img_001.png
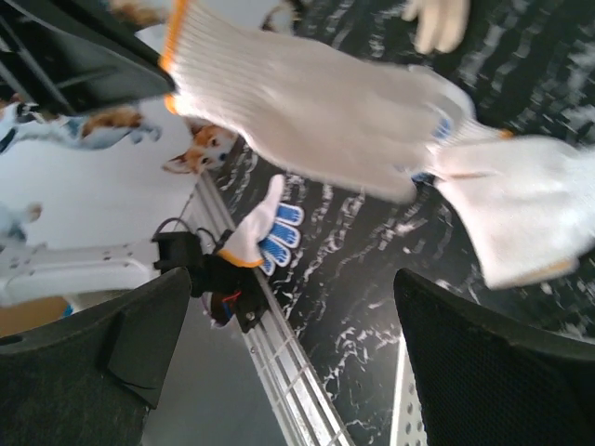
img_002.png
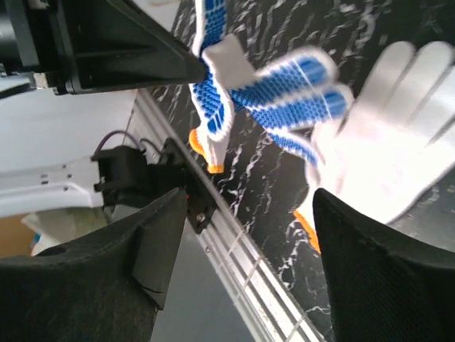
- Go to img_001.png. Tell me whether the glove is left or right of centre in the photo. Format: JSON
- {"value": "right"}
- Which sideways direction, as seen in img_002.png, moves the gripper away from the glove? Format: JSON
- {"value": "left"}
